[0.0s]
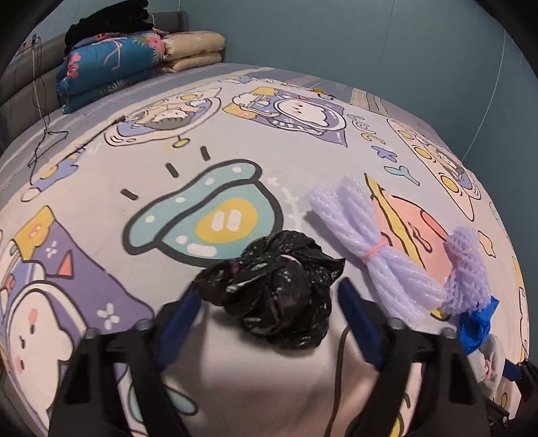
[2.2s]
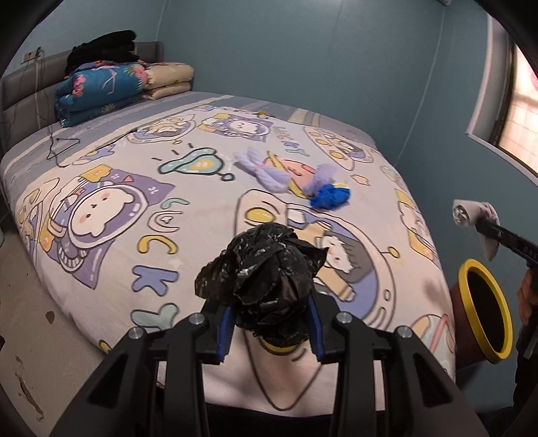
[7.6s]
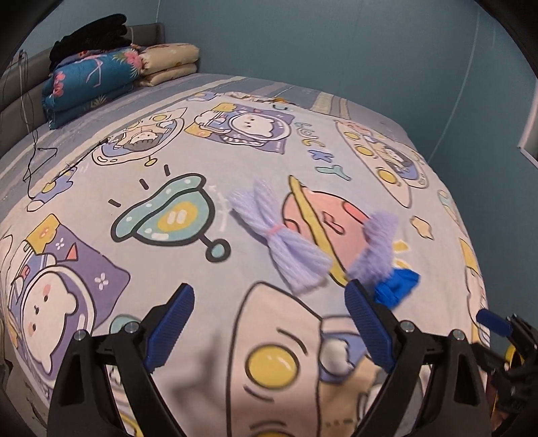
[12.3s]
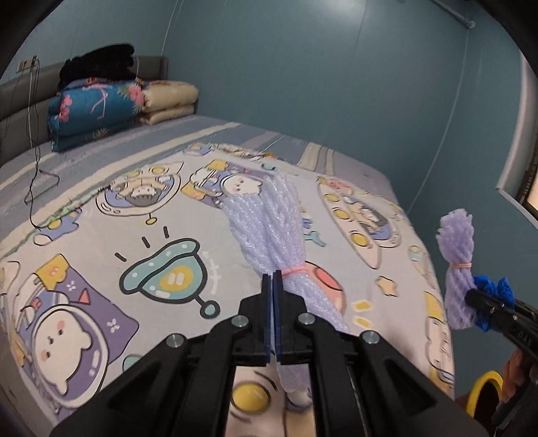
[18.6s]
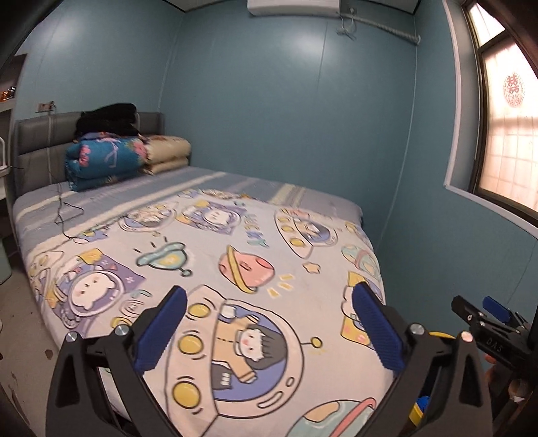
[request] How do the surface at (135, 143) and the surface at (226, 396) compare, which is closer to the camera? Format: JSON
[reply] {"value": "surface at (226, 396)"}
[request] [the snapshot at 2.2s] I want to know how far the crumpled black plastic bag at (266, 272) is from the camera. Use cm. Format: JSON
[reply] {"value_cm": 9.4}
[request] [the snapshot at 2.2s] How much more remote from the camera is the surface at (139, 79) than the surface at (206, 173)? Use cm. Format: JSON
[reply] {"value_cm": 51.1}
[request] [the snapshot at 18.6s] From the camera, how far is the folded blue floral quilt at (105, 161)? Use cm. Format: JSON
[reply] {"value_cm": 100.3}
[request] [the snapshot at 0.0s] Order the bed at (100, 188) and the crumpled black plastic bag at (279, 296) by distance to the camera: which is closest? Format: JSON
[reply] {"value": "crumpled black plastic bag"}
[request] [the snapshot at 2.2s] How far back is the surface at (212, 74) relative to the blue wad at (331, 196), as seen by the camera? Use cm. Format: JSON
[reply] {"value_cm": 112.2}
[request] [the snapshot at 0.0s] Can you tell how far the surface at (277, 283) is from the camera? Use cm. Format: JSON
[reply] {"value_cm": 9.4}
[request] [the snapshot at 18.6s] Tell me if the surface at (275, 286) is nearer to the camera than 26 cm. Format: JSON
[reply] {"value": false}
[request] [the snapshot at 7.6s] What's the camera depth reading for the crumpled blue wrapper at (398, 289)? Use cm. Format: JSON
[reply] {"value_cm": 19.2}
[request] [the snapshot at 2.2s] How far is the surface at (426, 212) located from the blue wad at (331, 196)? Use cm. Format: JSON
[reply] {"value_cm": 95.6}
